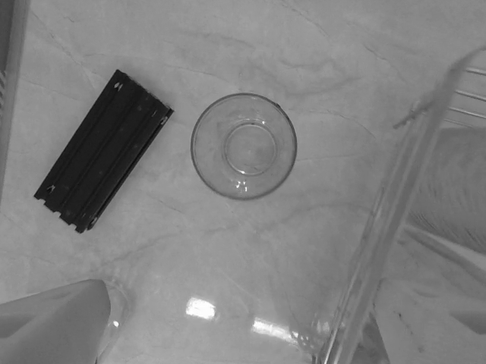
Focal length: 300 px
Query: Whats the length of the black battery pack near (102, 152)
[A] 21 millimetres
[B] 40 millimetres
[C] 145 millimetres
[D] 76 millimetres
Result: C
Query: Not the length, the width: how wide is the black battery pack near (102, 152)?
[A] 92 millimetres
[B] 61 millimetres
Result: B
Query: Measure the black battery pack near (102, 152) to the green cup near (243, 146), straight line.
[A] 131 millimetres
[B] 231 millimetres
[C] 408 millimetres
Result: A
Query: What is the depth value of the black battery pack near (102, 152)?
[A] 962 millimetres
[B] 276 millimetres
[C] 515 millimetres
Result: B
